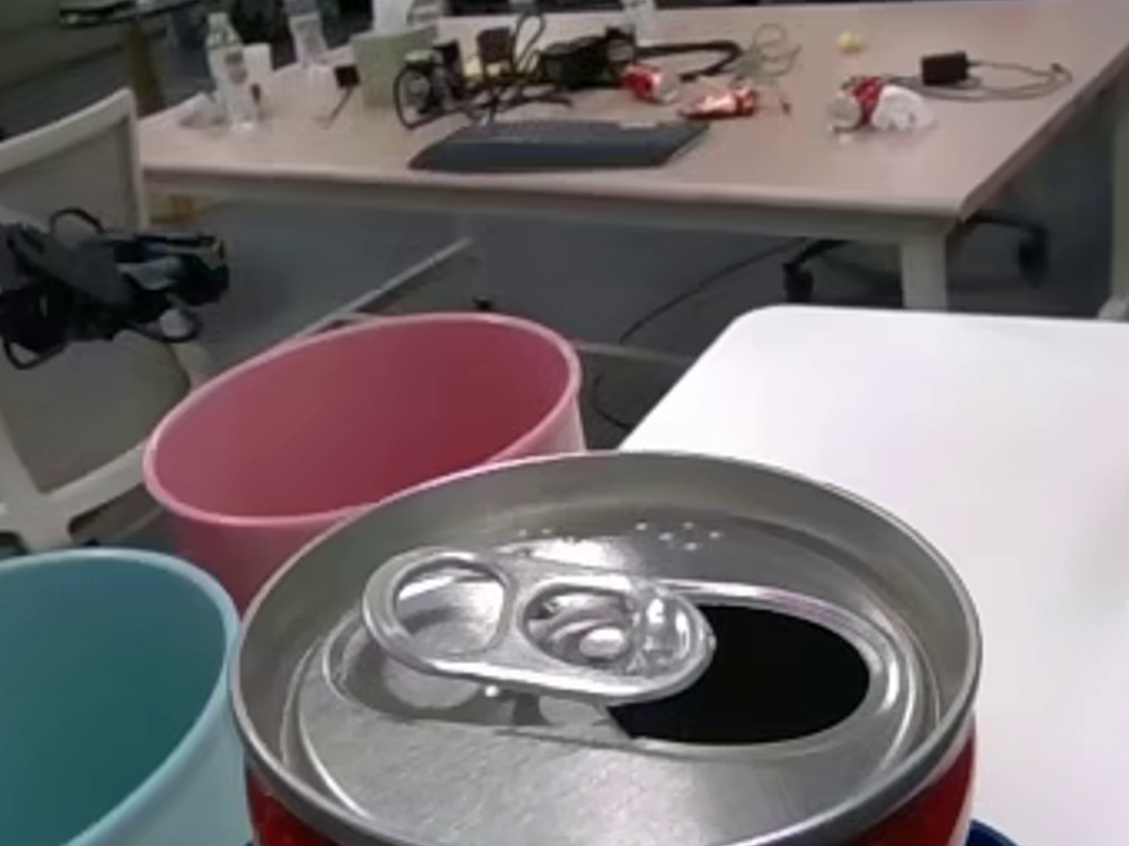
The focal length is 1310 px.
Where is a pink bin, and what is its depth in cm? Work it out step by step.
Pixel: (244, 474)
Edges: (172, 517), (556, 340)
Apparent span = sqrt((556 - 172)**2 + (517 - 340)**2) = 423 px
True span ~ 16.1 cm
Depth = focal length * true span / apparent span = 1310 * 16.1 / 423 = 49.9 cm
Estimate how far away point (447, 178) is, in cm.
190.9
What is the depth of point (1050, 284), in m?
3.101
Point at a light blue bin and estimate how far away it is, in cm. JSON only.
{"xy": [28, 801], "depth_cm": 44.2}
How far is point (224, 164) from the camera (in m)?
2.187
